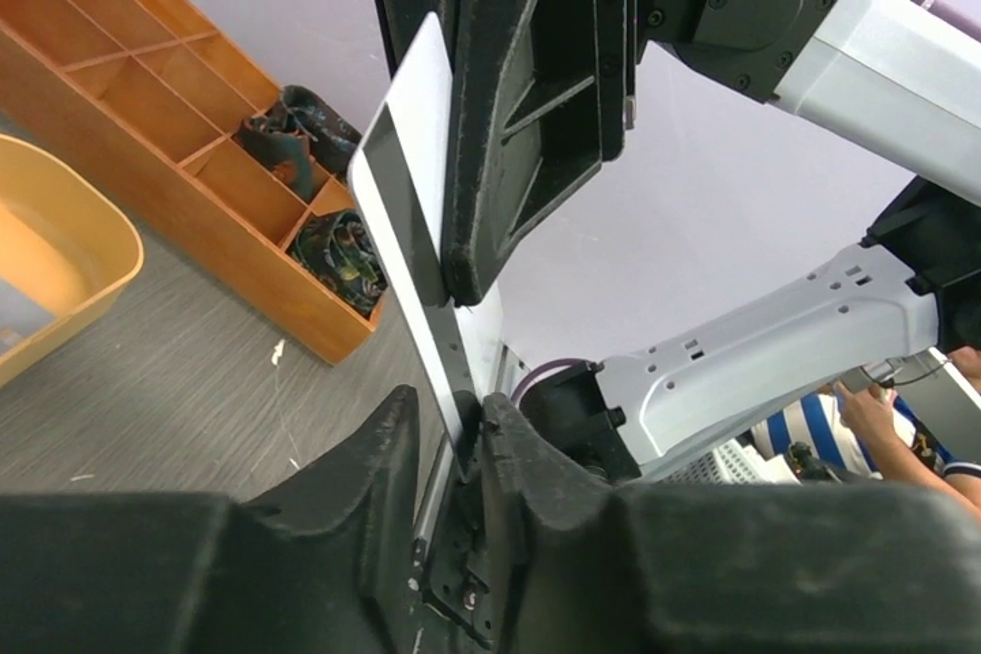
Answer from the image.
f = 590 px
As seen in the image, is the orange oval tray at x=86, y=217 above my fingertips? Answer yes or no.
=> Yes.
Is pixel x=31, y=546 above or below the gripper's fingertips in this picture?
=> Below.
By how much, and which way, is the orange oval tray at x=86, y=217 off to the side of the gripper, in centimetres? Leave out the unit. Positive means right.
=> -20.2
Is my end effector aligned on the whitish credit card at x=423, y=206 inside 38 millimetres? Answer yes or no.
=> No.
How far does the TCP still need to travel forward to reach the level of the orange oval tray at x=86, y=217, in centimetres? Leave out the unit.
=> 17.2
